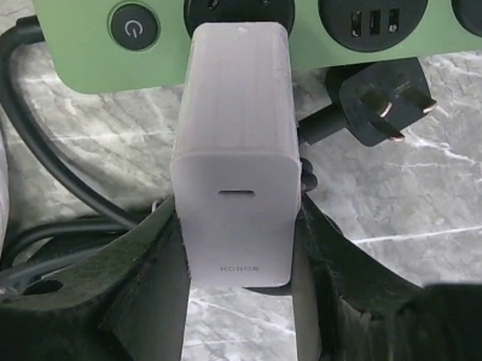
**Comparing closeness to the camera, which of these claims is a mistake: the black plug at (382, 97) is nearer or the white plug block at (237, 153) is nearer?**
the black plug is nearer

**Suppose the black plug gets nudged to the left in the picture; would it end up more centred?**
yes

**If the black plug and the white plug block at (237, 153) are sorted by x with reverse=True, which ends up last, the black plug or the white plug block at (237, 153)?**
the white plug block

